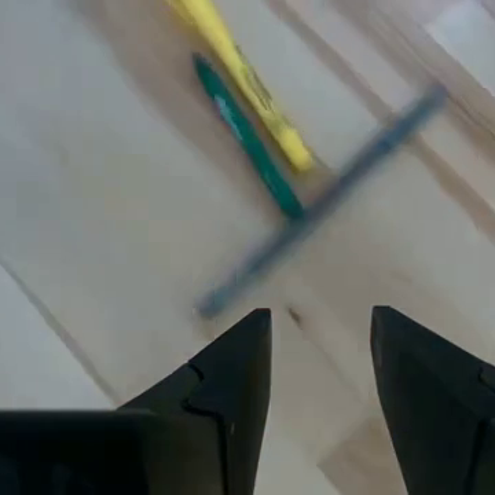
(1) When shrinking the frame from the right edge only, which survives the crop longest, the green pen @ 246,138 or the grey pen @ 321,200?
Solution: the green pen
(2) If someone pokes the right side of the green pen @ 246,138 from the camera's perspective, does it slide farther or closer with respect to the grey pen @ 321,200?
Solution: farther
